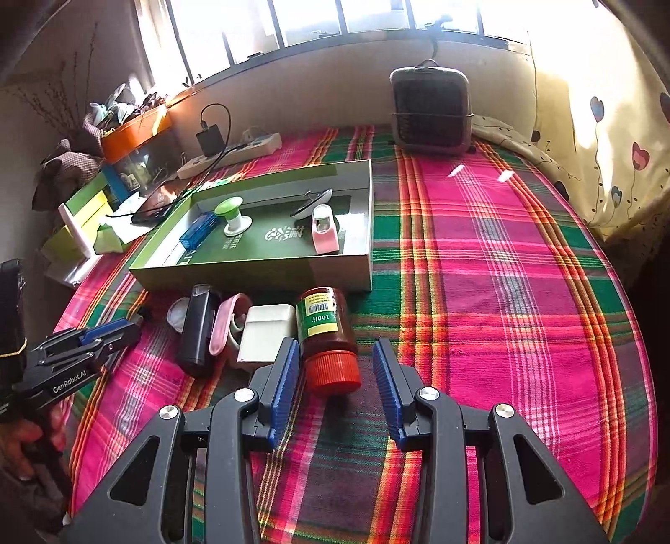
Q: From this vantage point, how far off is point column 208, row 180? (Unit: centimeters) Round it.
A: About 43cm.
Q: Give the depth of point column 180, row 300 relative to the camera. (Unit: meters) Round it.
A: About 0.19m.
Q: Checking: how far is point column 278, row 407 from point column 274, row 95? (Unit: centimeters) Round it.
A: About 62cm.
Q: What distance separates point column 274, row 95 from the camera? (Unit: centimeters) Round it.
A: About 46cm.
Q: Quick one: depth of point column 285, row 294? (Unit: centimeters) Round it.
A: About 19cm.
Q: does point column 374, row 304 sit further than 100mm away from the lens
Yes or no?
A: Yes.
